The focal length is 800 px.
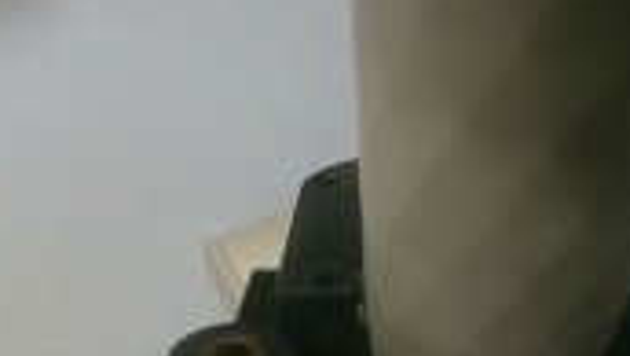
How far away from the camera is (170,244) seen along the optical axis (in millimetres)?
280

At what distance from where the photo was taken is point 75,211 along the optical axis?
0.296 meters

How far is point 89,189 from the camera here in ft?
0.987

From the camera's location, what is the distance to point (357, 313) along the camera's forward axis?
8.0 cm

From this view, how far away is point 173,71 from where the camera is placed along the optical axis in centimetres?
32.9

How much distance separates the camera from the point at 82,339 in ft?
0.870

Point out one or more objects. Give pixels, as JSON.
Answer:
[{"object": "brush", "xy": [554, 78]}]

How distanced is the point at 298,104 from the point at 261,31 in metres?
0.044

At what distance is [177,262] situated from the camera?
10.84 inches

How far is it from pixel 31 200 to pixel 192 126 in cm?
6.5

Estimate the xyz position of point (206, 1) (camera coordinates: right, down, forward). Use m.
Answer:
(-0.046, -0.076, 0.350)

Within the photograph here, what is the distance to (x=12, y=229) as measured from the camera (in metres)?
0.296

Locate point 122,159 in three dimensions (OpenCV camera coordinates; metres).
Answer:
(-0.071, -0.007, 0.306)

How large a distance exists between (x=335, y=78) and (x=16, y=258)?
0.133 meters
